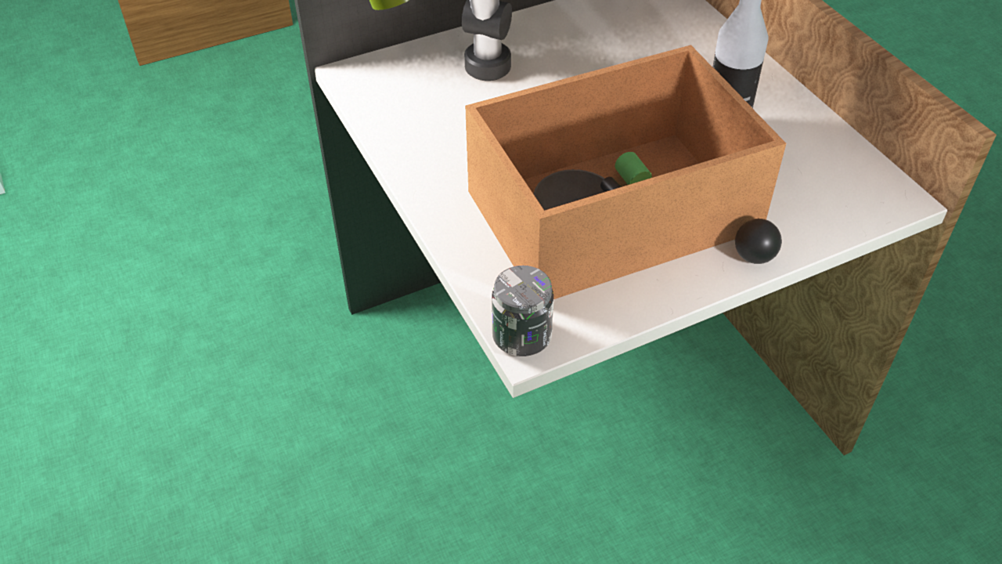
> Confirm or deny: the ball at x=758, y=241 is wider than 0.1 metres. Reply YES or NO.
NO
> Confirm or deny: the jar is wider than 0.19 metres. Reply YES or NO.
NO
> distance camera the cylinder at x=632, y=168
Along the camera's viewing axis, the cylinder at x=632, y=168 is 1.58 metres out.
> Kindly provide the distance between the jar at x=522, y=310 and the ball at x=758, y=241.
Taking depth into account, the jar at x=522, y=310 and the ball at x=758, y=241 are 0.38 metres apart.
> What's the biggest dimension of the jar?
The span of the jar along its longest direction is 0.12 metres.
